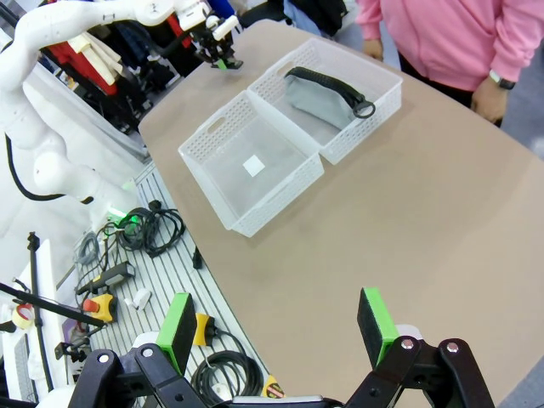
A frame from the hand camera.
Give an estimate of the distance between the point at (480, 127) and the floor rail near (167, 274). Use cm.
83.9 cm
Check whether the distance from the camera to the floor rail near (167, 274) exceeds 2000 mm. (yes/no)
no
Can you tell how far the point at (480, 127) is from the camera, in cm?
47.1 cm
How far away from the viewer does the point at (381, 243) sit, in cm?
47.6 cm
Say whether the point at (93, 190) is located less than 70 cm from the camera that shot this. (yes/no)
no
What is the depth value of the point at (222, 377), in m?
0.610 m
